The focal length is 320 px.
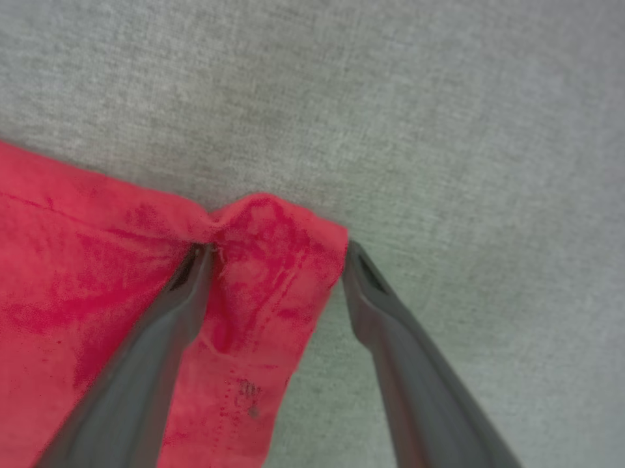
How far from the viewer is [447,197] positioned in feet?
0.36

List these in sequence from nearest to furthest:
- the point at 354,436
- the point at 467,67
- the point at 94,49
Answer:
the point at 94,49 < the point at 467,67 < the point at 354,436

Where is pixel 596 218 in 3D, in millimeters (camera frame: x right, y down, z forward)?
(107, -6, 131)

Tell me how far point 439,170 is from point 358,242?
3.4 cm

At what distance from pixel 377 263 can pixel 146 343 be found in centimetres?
7.3

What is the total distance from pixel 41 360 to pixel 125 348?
0.05m

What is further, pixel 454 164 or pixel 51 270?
pixel 454 164

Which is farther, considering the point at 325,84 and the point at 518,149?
the point at 518,149

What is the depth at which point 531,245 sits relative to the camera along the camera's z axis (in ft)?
0.41

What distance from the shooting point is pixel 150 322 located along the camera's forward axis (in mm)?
69

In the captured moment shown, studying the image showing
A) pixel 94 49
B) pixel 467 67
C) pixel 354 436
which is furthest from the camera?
pixel 354 436

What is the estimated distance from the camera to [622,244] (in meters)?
0.14

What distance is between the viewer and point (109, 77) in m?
0.07

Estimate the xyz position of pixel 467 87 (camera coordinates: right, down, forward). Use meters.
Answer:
(0.047, -0.045, 0.102)

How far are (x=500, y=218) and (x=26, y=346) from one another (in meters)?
0.16

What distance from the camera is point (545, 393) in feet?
0.51

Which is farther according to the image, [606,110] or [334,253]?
[606,110]

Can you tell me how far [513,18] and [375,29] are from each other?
4.6cm

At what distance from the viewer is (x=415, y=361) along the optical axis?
69 millimetres

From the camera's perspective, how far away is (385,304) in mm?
81

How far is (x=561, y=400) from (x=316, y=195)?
0.524ft

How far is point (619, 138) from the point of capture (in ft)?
0.41

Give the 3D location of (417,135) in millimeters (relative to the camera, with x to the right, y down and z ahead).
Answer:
(32, -30, 101)
